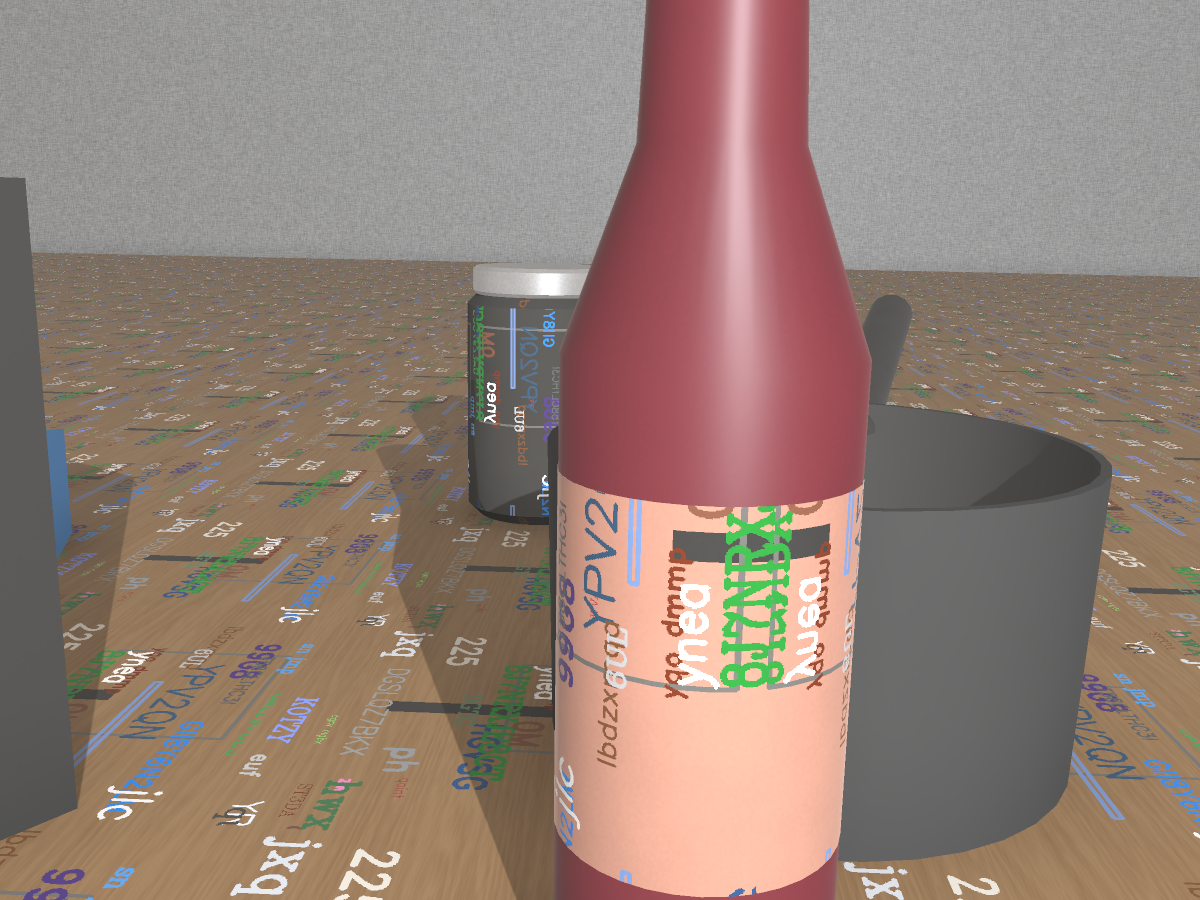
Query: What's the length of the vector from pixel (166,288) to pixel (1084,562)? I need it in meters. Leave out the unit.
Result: 2.201
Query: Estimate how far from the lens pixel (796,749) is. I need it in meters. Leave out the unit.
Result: 0.210
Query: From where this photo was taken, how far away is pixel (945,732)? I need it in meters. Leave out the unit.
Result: 0.291
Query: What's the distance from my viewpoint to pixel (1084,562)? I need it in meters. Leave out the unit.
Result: 0.307
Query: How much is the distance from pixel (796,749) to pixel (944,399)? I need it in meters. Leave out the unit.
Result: 0.895
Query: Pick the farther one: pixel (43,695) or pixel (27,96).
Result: pixel (27,96)
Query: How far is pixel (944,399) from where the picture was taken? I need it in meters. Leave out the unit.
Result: 1.054
